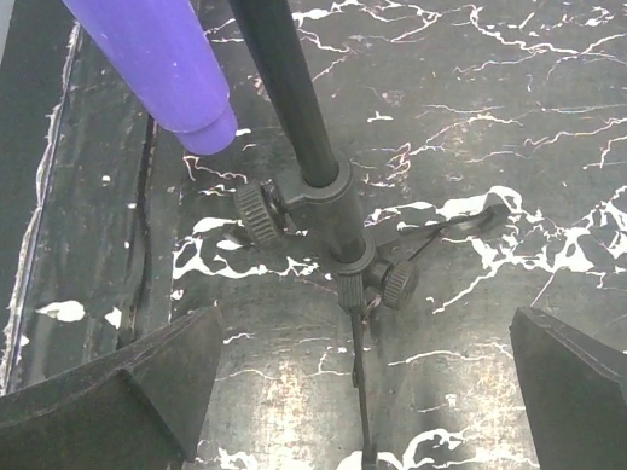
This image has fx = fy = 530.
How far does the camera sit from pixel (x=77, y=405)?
8.8 centimeters
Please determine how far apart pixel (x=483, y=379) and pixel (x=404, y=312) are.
5.8 centimeters
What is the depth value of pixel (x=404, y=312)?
29.7 centimeters
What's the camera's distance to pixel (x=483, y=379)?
27.6 centimeters
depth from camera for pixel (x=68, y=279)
34.7 centimeters
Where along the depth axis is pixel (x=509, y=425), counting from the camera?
26.5 centimeters
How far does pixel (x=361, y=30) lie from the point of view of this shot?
37.5 centimeters
